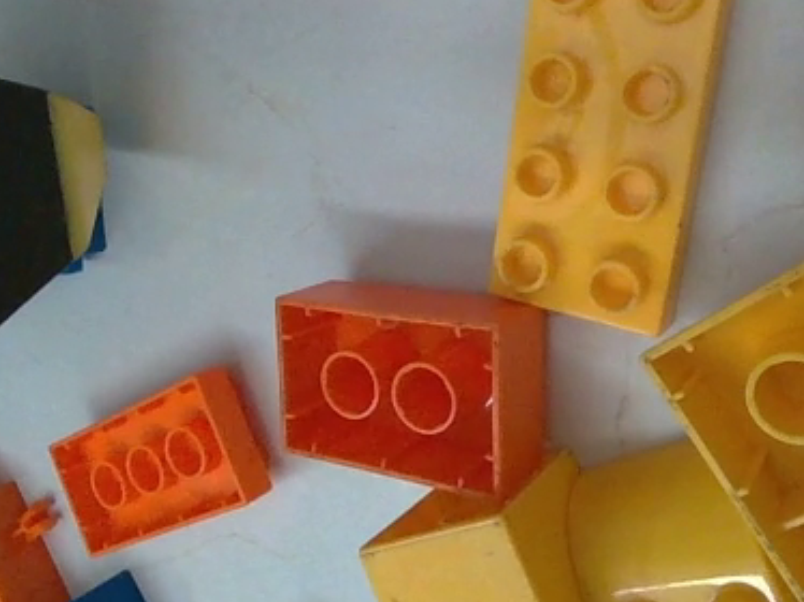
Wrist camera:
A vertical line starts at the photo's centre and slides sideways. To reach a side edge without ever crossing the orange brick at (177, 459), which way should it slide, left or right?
right
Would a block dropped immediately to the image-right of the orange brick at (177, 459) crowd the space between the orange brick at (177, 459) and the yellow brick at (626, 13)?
yes
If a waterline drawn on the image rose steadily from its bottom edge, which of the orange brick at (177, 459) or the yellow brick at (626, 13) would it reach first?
the orange brick
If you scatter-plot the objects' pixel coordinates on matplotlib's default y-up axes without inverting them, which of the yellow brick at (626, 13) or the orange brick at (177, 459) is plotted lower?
the yellow brick
